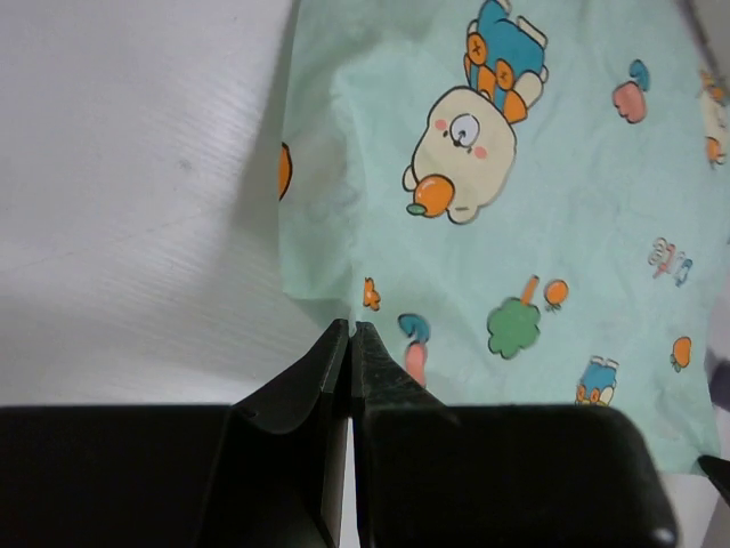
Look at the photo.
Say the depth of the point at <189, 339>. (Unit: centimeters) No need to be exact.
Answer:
Approx. 19 cm.
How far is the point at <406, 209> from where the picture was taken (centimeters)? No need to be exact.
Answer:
Approx. 22 cm.
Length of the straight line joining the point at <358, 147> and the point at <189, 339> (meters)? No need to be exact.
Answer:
Approx. 0.11 m.
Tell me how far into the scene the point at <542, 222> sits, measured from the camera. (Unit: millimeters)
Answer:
Approx. 282 mm.
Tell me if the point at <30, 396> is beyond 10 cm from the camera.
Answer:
Yes.
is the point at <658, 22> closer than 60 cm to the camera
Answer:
Yes.
